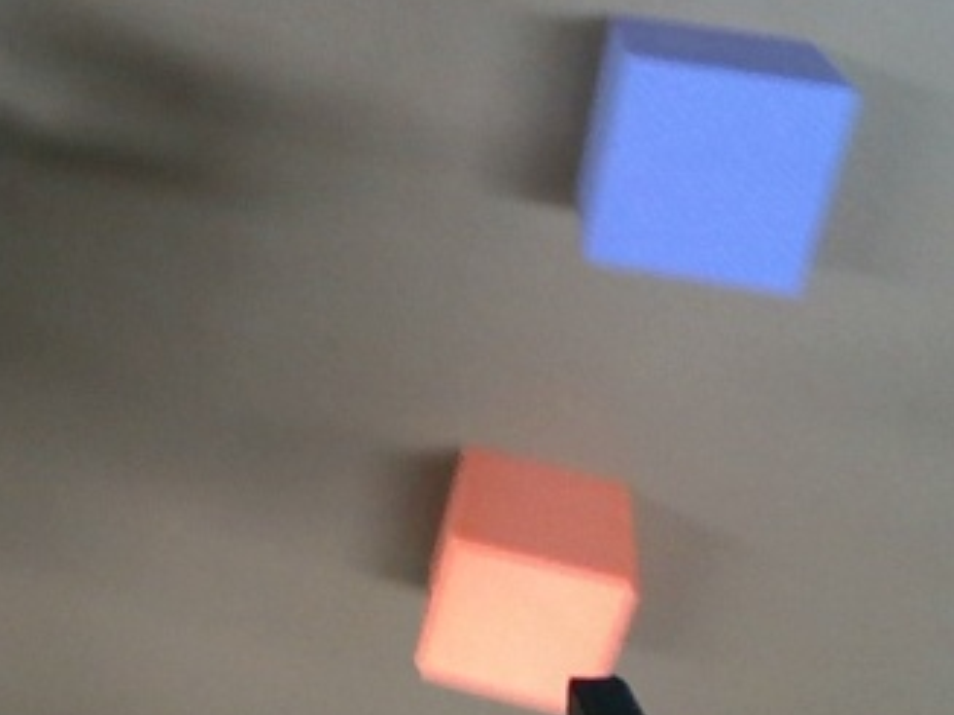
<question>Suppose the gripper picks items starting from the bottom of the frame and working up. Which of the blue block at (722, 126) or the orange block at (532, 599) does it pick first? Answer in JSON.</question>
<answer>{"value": "the orange block"}</answer>
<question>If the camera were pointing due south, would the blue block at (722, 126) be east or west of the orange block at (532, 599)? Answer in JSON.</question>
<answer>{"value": "west"}</answer>
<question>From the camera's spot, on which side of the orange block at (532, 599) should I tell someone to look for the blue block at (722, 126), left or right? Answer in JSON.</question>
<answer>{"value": "right"}</answer>
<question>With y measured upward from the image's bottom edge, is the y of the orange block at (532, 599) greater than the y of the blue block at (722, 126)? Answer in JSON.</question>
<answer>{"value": "no"}</answer>
